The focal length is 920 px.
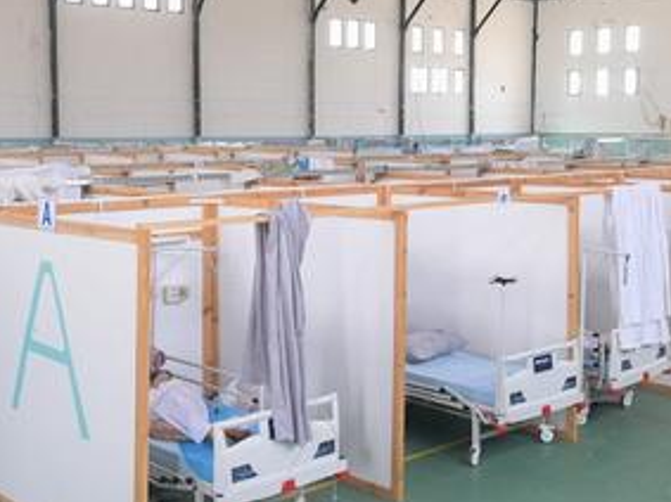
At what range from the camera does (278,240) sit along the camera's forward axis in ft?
19.6

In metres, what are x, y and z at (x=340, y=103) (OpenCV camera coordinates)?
(0.16, -5.49, 33.90)

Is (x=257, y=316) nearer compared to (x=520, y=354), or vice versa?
(x=257, y=316)

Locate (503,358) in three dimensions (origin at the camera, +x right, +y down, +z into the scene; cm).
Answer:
(132, 84, 739)

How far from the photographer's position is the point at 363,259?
684 cm

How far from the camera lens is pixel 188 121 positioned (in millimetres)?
29544

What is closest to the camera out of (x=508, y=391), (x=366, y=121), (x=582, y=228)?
(x=508, y=391)

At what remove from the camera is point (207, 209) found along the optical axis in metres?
7.22

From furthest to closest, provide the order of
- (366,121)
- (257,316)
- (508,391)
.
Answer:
(366,121) → (508,391) → (257,316)

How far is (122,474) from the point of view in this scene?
5.45m

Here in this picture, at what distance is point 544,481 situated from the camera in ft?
24.1

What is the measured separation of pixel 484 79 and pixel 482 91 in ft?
1.69

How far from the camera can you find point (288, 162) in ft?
56.8

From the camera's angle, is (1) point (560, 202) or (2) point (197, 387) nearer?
(2) point (197, 387)

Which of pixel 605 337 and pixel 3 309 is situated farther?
pixel 605 337

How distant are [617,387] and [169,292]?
420 cm

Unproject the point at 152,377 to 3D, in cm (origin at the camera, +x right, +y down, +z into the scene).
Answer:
(-128, 88, 648)

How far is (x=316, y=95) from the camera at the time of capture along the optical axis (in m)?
33.0

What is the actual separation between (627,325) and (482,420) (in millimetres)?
1824

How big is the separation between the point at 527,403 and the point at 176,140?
22.9m

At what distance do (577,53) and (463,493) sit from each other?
1424 inches

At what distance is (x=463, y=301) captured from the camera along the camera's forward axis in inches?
346

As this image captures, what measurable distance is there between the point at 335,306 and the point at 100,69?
877 inches
